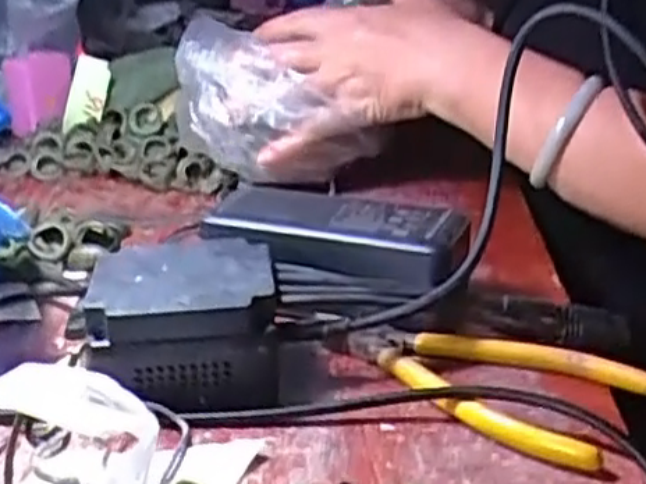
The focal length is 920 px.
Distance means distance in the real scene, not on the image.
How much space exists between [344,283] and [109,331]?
10.9cm

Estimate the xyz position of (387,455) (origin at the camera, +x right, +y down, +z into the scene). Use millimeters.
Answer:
(25, 83, 355)

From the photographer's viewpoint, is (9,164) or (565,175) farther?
(9,164)

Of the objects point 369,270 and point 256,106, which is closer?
point 369,270

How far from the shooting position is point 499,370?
0.414 meters

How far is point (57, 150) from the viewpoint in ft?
2.297

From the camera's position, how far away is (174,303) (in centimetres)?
37.0

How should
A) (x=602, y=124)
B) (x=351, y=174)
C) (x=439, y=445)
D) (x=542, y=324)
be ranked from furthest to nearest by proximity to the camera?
(x=351, y=174)
(x=602, y=124)
(x=542, y=324)
(x=439, y=445)

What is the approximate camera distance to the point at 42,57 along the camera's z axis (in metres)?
0.792

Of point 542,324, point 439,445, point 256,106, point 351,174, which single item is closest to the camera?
point 439,445

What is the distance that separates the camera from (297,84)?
1.897 feet

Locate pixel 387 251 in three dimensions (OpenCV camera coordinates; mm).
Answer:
(30, 4, 426)

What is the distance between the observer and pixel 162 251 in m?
0.418

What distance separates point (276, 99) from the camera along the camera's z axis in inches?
22.64

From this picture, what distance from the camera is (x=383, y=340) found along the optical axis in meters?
0.420

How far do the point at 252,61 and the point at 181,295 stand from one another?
0.819 ft

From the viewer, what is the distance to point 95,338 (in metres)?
0.370

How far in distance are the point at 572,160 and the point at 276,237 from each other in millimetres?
176

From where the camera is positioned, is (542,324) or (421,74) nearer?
(542,324)

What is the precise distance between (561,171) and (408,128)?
0.116 m

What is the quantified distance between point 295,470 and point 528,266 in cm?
21.6

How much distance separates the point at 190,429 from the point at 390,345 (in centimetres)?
10.4

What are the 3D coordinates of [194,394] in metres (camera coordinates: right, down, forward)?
(-0.053, 0.063, 0.378)
